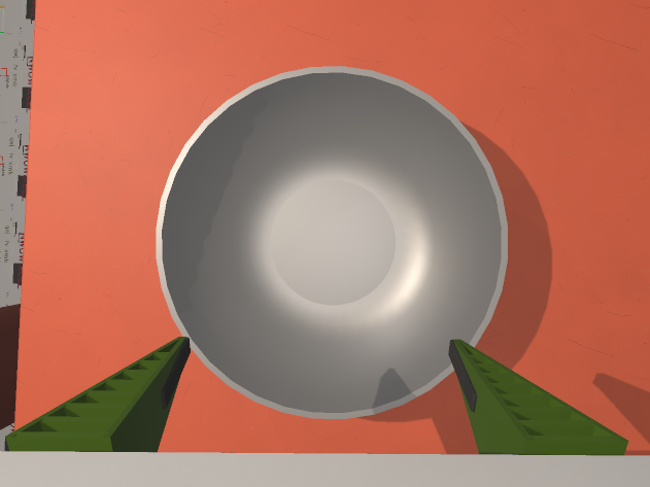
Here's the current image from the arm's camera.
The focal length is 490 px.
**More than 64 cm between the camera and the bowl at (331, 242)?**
No

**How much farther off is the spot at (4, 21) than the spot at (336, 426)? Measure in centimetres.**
64.4

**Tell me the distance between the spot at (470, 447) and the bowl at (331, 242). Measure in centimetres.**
13.8

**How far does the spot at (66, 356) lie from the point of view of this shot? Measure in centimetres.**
29.1

